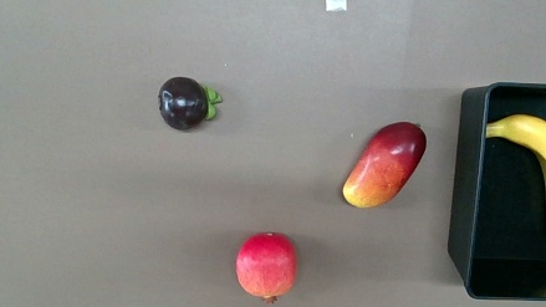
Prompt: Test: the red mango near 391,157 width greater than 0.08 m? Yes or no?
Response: No.

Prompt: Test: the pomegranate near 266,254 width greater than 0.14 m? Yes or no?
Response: No.

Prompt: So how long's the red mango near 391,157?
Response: It measures roughly 0.115 m.

